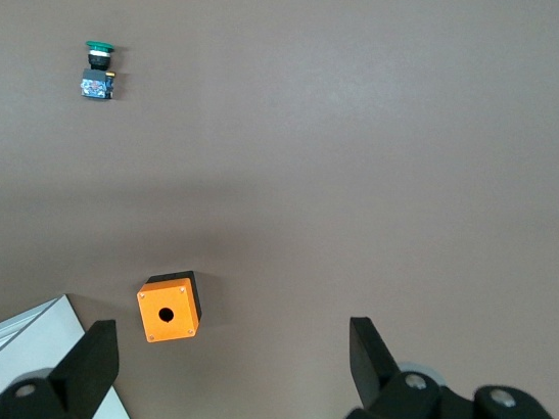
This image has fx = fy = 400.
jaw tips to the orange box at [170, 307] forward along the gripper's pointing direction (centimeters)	38.7
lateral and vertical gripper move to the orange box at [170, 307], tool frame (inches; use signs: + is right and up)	[-4.5, -6.6]
